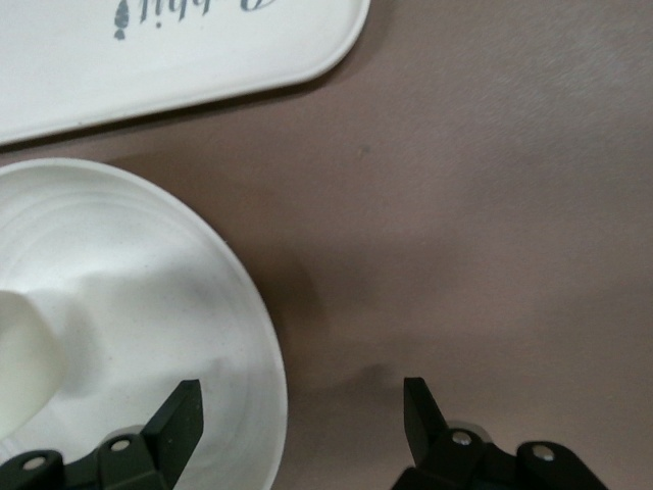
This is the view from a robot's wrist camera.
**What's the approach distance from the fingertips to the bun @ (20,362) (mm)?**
13 millimeters

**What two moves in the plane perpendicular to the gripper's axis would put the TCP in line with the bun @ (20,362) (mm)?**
127 millimeters left; 7 millimeters up

